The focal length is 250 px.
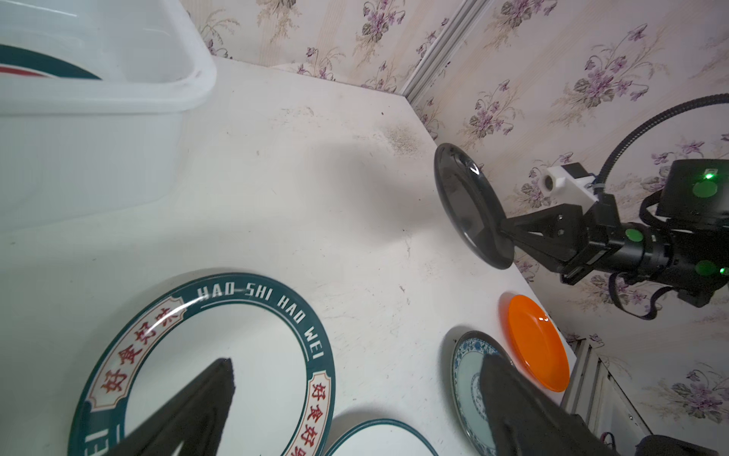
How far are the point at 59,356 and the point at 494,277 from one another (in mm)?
579

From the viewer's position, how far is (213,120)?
0.341 meters

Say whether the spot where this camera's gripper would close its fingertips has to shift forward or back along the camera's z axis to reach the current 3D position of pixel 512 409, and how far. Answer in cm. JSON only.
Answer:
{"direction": "back", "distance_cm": 1.7}

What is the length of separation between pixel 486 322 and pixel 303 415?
1.081 ft

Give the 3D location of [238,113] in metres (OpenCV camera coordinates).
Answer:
(-0.176, -0.151, 0.370)

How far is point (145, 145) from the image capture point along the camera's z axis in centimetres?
18.4

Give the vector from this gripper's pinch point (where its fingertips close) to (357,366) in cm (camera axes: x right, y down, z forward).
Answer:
(-0.3, 9.6, 18.6)

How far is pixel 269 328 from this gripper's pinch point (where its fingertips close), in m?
0.183

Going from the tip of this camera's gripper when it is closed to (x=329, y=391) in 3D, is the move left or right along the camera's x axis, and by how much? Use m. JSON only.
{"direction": "left", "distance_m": 0.029}

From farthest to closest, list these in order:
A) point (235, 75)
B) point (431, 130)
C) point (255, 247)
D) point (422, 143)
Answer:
point (431, 130) → point (422, 143) → point (235, 75) → point (255, 247)

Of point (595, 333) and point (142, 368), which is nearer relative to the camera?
point (142, 368)

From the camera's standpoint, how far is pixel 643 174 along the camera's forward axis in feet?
1.570

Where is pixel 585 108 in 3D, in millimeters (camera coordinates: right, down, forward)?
(459, -222, 518)

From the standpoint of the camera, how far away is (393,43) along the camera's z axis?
2.016 ft

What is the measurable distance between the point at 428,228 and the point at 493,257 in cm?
20.7

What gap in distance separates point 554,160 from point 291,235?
59.7 cm

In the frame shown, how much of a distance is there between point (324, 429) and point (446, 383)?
18.2 cm

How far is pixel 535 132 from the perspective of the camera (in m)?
0.585

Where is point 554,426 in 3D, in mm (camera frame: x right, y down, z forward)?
(48, 46, 62)

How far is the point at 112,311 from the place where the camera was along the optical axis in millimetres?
202

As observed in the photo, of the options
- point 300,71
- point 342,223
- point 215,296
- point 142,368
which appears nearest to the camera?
point 142,368

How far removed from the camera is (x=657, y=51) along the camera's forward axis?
17.35 inches

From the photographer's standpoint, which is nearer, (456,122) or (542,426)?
(542,426)

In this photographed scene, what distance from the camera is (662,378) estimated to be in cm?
50.5

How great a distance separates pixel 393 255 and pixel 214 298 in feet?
0.803

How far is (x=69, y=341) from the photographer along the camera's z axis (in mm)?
183

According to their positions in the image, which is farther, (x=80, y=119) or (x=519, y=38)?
(x=519, y=38)
